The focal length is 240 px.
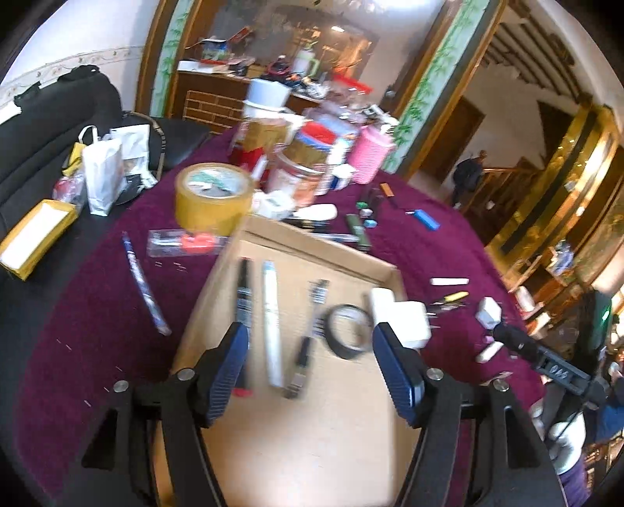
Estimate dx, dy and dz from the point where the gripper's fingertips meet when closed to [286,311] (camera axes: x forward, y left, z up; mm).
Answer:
(108, 25, -15)

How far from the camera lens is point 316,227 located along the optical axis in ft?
1.132

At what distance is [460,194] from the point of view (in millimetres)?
2850

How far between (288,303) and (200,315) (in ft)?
0.319

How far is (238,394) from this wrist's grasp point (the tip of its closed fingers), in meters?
0.093

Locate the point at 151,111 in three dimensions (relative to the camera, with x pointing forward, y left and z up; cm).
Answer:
(105.0, 101.4, 96.4)

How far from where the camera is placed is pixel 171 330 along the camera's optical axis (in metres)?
0.181

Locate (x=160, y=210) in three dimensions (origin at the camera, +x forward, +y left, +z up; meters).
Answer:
(0.267, 0.197, 0.069)

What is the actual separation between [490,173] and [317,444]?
11.966 feet

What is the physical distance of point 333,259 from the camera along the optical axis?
0.296 m

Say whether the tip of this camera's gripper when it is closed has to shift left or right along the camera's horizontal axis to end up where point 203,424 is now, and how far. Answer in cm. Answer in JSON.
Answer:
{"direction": "left", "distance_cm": 3.5}

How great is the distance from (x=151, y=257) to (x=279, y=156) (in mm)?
214

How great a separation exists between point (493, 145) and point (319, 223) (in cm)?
546.5

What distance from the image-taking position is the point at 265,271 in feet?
0.857

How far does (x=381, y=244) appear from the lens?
402 millimetres

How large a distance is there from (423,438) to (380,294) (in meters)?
0.236

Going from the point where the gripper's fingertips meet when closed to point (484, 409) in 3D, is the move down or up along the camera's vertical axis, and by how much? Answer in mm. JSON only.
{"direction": "down", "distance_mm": 18}

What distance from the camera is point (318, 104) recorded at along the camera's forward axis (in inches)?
38.67

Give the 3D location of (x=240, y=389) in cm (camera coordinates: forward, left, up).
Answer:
(16.1, 5.4, -9.8)

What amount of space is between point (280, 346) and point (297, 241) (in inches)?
4.97

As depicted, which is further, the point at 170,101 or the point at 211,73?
the point at 170,101

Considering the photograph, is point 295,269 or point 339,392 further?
point 295,269

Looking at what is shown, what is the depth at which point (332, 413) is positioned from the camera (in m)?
0.180

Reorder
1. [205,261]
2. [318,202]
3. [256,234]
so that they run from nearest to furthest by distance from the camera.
[205,261] → [256,234] → [318,202]

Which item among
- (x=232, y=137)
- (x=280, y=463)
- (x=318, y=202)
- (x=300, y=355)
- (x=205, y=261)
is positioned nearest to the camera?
(x=280, y=463)

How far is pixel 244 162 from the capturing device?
35.2 centimetres

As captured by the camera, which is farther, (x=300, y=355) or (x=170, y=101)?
(x=170, y=101)
